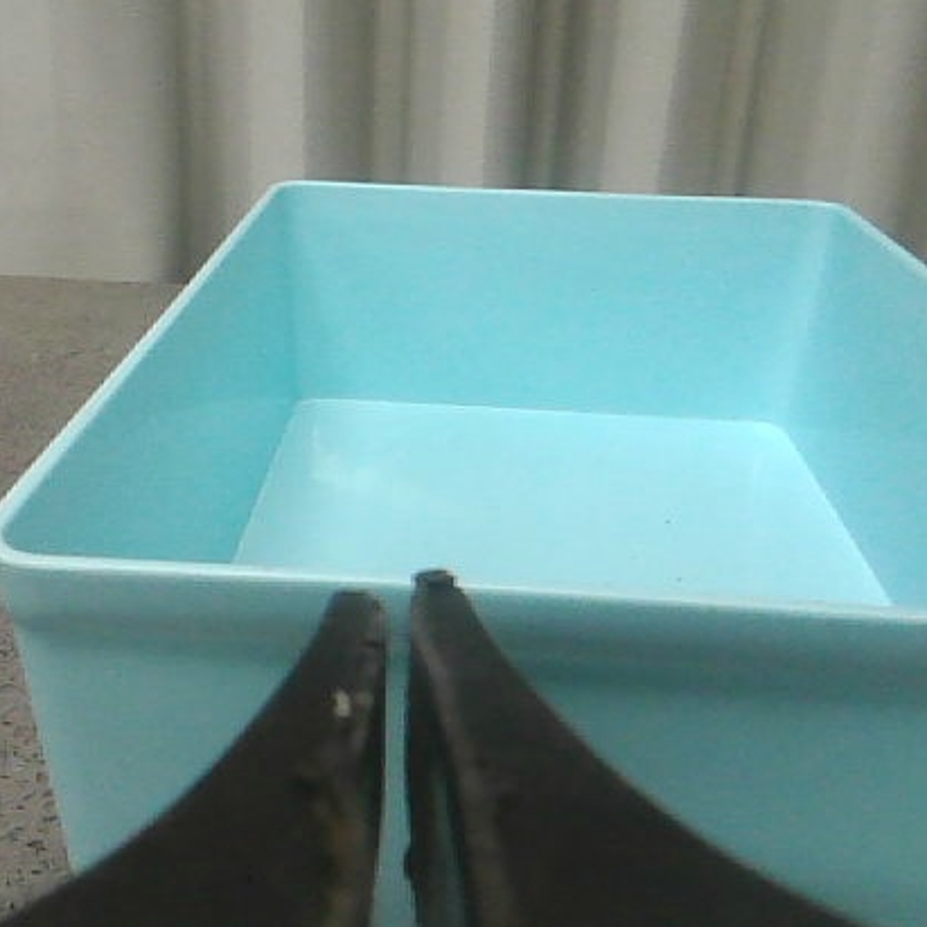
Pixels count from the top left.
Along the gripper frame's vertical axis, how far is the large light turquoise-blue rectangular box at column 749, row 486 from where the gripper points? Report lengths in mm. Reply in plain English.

Go 108 mm down.

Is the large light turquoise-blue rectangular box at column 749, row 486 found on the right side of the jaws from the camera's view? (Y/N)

Y.

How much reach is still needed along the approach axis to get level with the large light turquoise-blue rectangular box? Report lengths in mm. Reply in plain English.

About 293 mm along the axis.

